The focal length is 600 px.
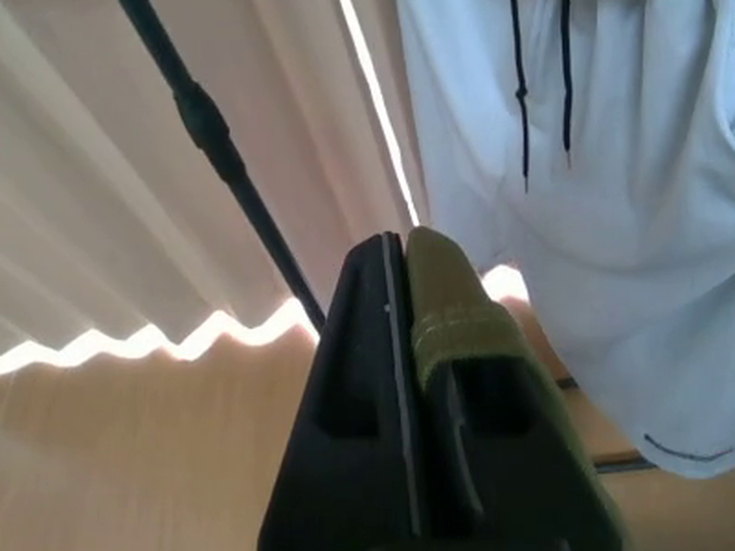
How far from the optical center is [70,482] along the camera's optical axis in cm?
134.3

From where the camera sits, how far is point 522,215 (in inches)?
23.94

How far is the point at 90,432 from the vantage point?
4.577ft

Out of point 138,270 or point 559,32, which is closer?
point 559,32

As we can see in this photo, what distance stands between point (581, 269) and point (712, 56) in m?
0.297

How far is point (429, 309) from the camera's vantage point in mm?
93

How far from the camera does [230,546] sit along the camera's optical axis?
1181 millimetres

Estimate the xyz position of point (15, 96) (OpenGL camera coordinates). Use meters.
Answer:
(-0.489, 0.248, -0.818)

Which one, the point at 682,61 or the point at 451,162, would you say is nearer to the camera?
the point at 682,61

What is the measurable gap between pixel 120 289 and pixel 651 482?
3.509ft

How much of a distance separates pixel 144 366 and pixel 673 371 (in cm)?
120.9

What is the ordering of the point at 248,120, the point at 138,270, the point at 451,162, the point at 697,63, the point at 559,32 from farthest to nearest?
the point at 138,270
the point at 248,120
the point at 451,162
the point at 559,32
the point at 697,63

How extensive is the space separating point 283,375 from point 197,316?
23.9cm

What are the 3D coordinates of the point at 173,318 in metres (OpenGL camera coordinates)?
(-0.443, -0.099, -1.348)

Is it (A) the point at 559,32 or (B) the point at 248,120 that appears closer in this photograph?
(A) the point at 559,32

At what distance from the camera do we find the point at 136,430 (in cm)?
137.3

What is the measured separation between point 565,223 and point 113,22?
0.599 meters

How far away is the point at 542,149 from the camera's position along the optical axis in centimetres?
52.0

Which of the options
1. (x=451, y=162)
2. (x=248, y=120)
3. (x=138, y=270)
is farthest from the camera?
(x=138, y=270)

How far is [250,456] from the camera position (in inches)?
50.41

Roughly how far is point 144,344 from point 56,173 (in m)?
0.606

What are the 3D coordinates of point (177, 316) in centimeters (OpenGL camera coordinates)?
(-43.3, -9.4, -134.3)

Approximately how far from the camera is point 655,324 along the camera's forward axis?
21.59 inches
